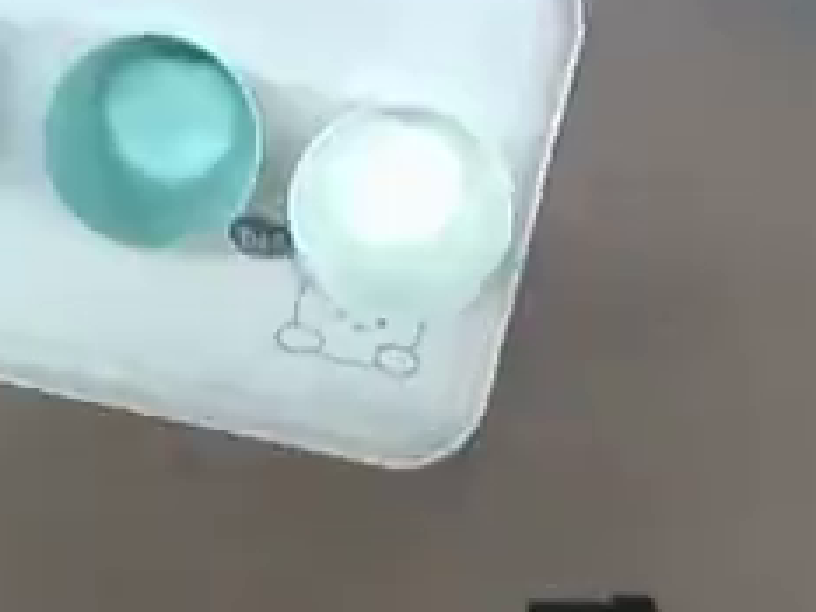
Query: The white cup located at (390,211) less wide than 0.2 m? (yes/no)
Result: Yes
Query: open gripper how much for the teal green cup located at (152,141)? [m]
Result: 0.082
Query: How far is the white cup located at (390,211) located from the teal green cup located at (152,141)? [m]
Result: 0.100
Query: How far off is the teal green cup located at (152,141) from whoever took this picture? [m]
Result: 0.530
